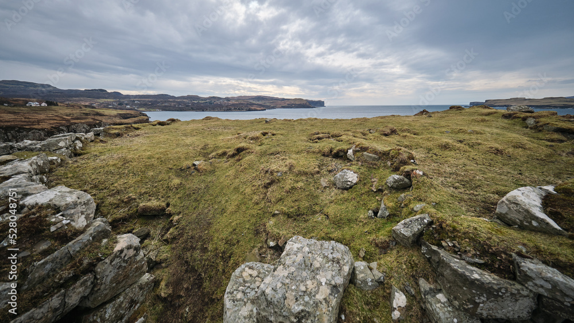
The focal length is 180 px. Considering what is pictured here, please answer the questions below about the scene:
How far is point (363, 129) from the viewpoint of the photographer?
24375mm

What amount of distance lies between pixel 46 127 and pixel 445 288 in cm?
4385

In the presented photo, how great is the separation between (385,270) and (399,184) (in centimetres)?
464

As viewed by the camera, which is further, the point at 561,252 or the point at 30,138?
the point at 30,138

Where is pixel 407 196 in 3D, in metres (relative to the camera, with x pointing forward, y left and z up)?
(7.82, -5.36, -1.57)

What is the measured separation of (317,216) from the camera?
931cm

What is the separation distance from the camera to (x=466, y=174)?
967cm

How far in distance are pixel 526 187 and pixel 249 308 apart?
1029 centimetres

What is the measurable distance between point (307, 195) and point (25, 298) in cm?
1070

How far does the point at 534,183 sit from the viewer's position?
8266 millimetres

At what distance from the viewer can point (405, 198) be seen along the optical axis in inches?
310

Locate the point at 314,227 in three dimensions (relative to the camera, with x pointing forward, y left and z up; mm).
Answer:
(8633, -1363, -3245)

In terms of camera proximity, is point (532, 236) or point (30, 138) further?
point (30, 138)

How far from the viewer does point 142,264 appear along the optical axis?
7.64m

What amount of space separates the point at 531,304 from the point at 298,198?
823 centimetres

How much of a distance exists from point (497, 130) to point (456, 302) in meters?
21.8

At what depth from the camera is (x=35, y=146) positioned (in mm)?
13344

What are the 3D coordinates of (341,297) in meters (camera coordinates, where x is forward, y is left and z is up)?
(5.46, -1.70, -4.21)

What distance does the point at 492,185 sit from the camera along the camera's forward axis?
328 inches

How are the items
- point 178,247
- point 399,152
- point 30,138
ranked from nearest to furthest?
point 178,247 < point 399,152 < point 30,138

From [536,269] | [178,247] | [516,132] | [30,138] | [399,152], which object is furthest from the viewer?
[30,138]

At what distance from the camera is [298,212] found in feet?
32.0

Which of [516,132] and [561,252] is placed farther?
[516,132]
